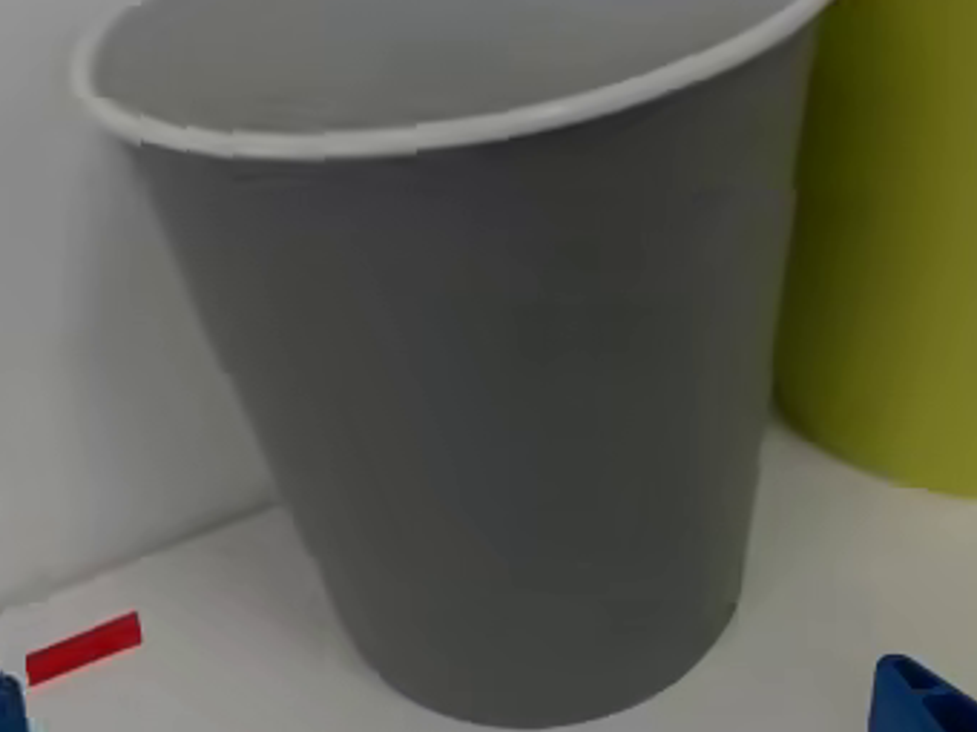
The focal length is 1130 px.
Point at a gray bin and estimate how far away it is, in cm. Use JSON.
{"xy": [498, 268], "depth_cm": 25.5}
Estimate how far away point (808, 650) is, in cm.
38.8
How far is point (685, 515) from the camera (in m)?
0.338
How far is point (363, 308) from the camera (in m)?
0.266
